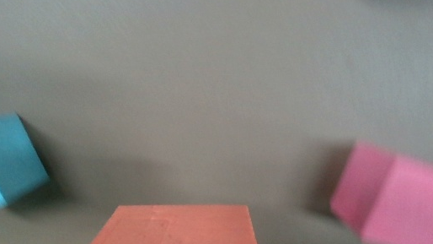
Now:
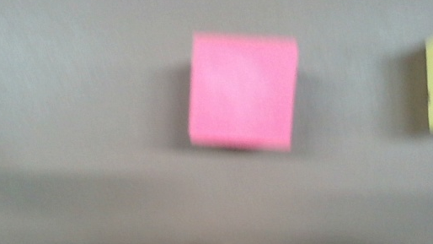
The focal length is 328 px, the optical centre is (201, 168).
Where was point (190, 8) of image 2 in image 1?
[365, 99]
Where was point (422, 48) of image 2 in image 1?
out of view
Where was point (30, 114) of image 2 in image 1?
[185, 151]
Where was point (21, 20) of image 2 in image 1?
[203, 63]
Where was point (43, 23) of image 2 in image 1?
[223, 72]
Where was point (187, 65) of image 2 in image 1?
[343, 147]
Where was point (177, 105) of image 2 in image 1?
[322, 179]
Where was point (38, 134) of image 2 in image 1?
[187, 170]
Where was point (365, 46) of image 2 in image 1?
out of view
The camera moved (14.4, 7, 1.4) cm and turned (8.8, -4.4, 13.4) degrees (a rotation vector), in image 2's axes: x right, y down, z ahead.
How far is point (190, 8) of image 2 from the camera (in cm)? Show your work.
Match in image 1: (365, 99)
Lens distortion: small
With the camera's turn undone = (365, 99) rotated by (-8.8, 4.4, -13.4) degrees = (377, 109)
Disparity in x = 377 - 190 = 187 px
Pixels from centre = 377 - 201 = 176 px
Depth = (focal length * move right - pixels from centre * move ahead) / disparity = (328 * 14.4 - 176 * 1.4) / 187 = (4723.2 - 246.4) / 187 = 4476.8 / 187 = 23.9 cm
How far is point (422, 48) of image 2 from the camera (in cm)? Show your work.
Match in image 1: out of view, so can't triangulate
Depth by eye ~ 23.2 cm
